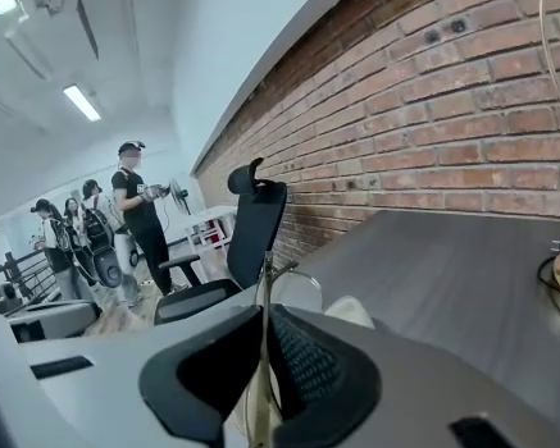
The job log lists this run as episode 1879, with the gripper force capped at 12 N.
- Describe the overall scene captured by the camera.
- A black gripper is reaching over a grey tabletop toward a pair of glasses in an indoor room with a brick wall on one side. Behind the table there is a black office chair with a headrest. Several people stand in the background on the left, near a fan.
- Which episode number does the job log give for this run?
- Episode 1879.
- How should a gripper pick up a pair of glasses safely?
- Gently by the frame, avoiding the lenses.
- What's the z-distance of the point at <337, 136> from the camera? Report lengths in cm.
- approx. 67.2 centimeters
- How far is the case at <354, 311> from where the picture was taken? Report lengths in cm.
- approx. 21.3 centimeters
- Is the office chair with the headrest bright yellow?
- No, the office chair is black.
- The point at <301, 109> — depth? Report lengths in cm.
- approx. 76.3 centimeters
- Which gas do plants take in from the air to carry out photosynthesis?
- Plants take in carbon dioxide for photosynthesis.
